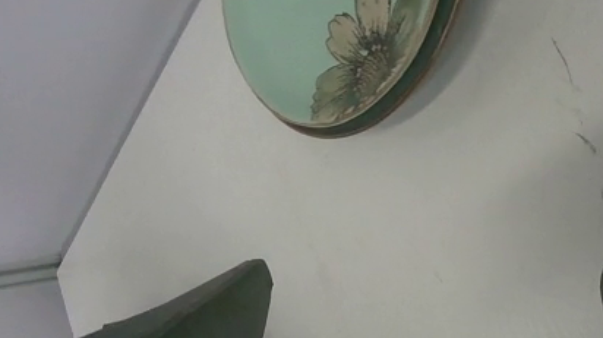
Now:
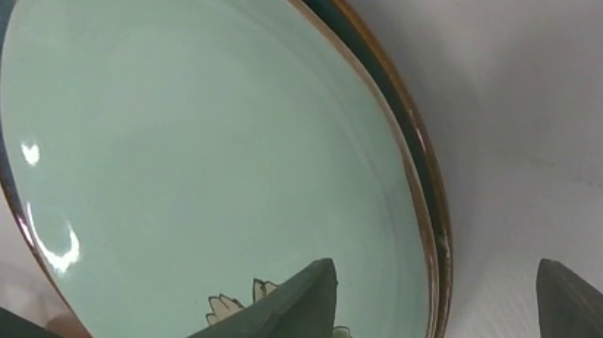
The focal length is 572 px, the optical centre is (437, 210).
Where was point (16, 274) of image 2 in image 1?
out of view
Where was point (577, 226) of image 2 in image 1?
out of view
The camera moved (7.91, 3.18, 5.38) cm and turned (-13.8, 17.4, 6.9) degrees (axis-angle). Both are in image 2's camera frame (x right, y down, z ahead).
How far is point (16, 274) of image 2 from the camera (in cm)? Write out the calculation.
Match in image 1: out of view, so can't triangulate
Depth by eye ≈ 33.3 cm
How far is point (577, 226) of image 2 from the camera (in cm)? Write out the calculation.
Match in image 1: out of view, so can't triangulate
Depth by eye ≈ 18.2 cm
